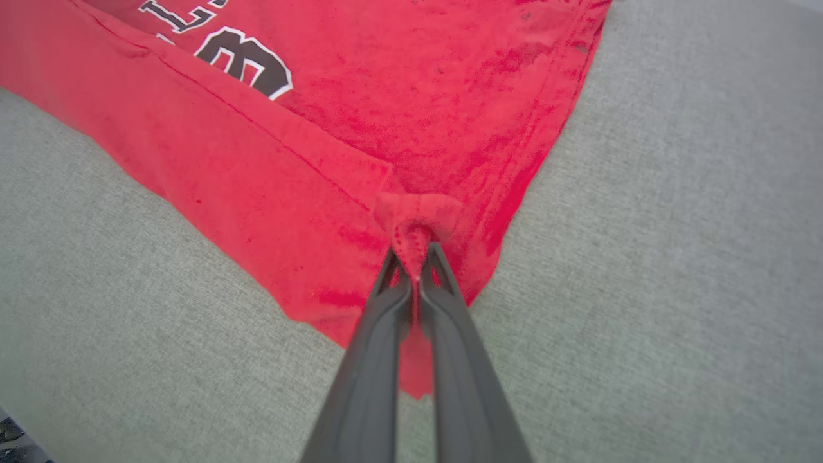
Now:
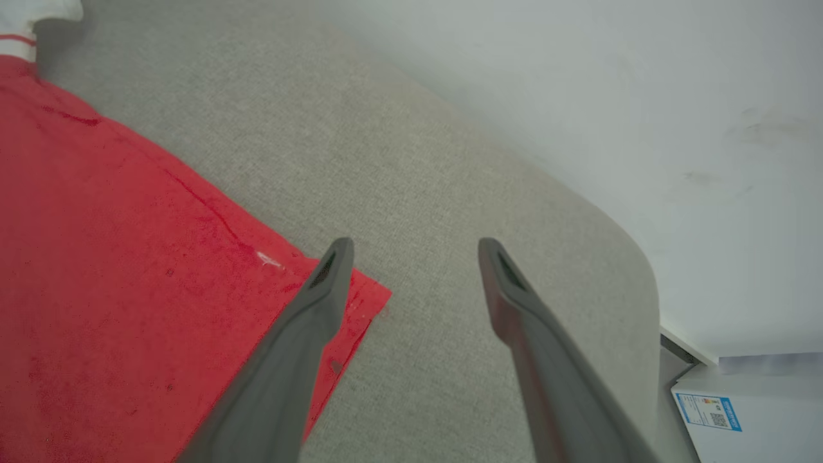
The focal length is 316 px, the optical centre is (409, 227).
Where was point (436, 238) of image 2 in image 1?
[657, 69]
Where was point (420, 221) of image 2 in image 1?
[631, 53]
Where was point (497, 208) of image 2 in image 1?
[729, 30]
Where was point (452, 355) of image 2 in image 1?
[721, 205]
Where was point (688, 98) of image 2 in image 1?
out of view
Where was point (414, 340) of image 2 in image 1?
[663, 188]
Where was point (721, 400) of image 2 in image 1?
out of view
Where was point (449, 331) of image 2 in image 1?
[709, 176]
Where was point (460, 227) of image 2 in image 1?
[686, 54]
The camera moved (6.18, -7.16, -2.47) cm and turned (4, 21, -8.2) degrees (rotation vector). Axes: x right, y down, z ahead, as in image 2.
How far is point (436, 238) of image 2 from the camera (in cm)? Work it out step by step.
Same point in image 1: (657, 69)
Lens distortion: too large to triangulate
Depth by eye ~ 25.5 cm
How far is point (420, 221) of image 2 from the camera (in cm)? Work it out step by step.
Same point in image 1: (631, 53)
Lens distortion: small
Without the rotation = (631, 53) rotated by (-4, -21, 8.2) degrees = (501, 126)
Disparity in y = 126 - 221 = -95 px
Pixels from centre = 126 - 227 = -101 px
Depth = (focal length * move down - pixels from centre * move ahead) / disparity = (316 * (-7.16) - (-101) * (-2.47)) / (-95) = (-2262.56 - 249.47) / (-95) = -2512.03 / (-95) = 26.4 cm
